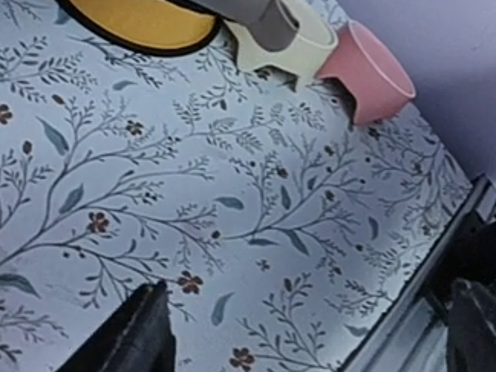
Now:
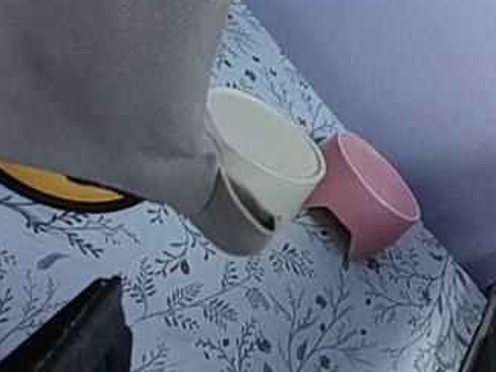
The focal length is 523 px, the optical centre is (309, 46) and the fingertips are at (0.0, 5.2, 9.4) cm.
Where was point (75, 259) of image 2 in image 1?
[141, 86]
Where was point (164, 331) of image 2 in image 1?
[206, 147]
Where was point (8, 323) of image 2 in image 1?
[90, 124]
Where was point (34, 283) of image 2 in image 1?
[110, 99]
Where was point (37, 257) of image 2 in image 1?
[113, 81]
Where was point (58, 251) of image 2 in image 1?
[128, 79]
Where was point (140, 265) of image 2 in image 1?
[189, 98]
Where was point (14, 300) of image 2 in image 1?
[96, 109]
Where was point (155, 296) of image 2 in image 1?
[200, 121]
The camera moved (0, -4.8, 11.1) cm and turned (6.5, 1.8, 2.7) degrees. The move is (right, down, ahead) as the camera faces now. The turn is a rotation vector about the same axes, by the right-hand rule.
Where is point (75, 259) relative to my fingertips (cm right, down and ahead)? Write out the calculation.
Match in image 1: (141, 86)
Lens distortion: too large to triangulate
Depth by eye ≈ 28.3 cm
Right of the camera ≈ -14.4 cm
Down from the camera ≈ 13.1 cm
Offset = (right, down, depth) − fingertips = (-14.4, 13.1, 28.3) − (0.0, 5.2, 9.4) = (-14.4, 7.9, 18.9) cm
Would closing now pinch that exact spot? no
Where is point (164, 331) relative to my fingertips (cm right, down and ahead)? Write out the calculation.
Match in image 1: (206, 147)
Lens distortion: too large to triangulate
Depth by eye ≈ 28.7 cm
Right of the camera ≈ -9.1 cm
Down from the camera ≈ 17.9 cm
Offset = (right, down, depth) − fingertips = (-9.1, 17.9, 28.7) − (0.0, 5.2, 9.4) = (-9.1, 12.7, 19.3) cm
Would closing now pinch that exact spot? no
